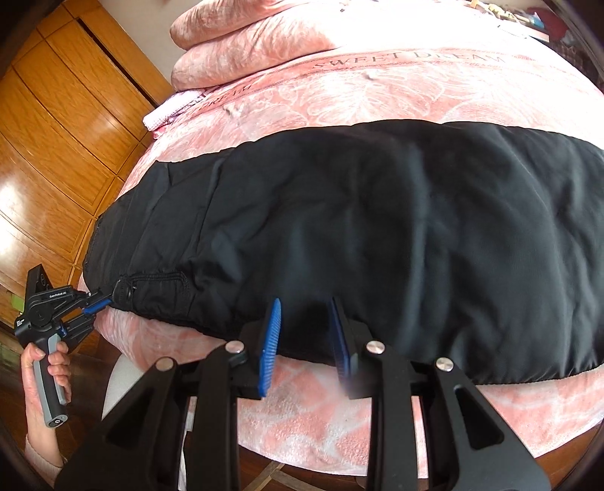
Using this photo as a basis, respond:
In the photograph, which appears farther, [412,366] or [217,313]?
[217,313]

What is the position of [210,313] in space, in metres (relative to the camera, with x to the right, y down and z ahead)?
(-0.071, 0.049, 0.162)

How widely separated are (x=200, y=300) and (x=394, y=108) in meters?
0.289

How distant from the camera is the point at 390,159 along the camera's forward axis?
0.498 feet

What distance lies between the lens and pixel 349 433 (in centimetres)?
10.4

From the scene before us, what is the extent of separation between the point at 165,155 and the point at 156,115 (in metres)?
0.358

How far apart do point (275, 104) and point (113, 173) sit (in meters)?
1.760

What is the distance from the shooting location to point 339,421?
0.362ft

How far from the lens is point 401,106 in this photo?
0.734 ft

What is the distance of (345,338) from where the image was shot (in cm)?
8.4

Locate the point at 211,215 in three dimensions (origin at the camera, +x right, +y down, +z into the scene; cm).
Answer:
(-8.5, -3.0, 20.1)

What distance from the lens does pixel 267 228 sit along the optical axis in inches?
6.69

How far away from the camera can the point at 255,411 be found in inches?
5.21

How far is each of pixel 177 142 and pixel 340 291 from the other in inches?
22.40

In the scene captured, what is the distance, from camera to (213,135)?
0.387 metres

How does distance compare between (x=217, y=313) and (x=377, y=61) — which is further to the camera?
(x=377, y=61)

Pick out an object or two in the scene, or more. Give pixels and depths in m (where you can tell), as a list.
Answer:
- wooden wardrobe [56, 132]
- pink bedspread [339, 94]: 0.280 m

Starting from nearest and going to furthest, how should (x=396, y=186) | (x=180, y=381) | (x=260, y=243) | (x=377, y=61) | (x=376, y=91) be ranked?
(x=180, y=381) < (x=396, y=186) < (x=260, y=243) < (x=376, y=91) < (x=377, y=61)
